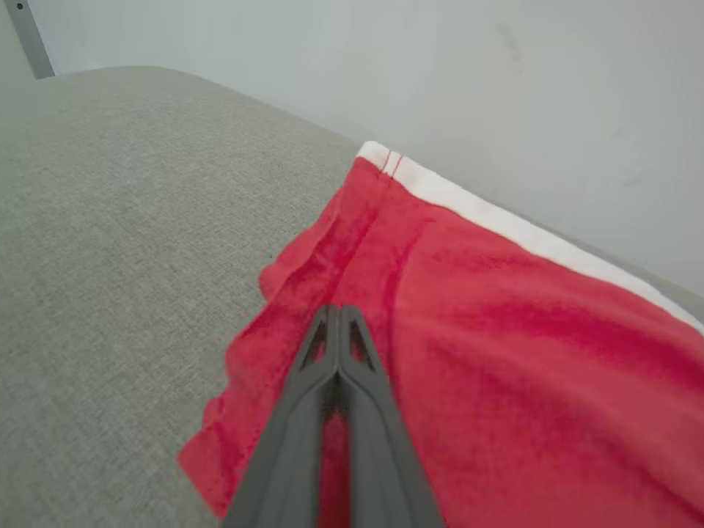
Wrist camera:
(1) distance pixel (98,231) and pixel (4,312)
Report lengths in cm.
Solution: 5.3 centimeters.
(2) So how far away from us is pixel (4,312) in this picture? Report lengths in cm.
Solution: 13.7 centimeters.
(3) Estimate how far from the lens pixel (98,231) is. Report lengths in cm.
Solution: 17.4 centimeters.
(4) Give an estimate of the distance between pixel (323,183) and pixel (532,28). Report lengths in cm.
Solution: 26.8 centimeters.
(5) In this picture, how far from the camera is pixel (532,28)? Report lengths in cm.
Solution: 33.3 centimeters.
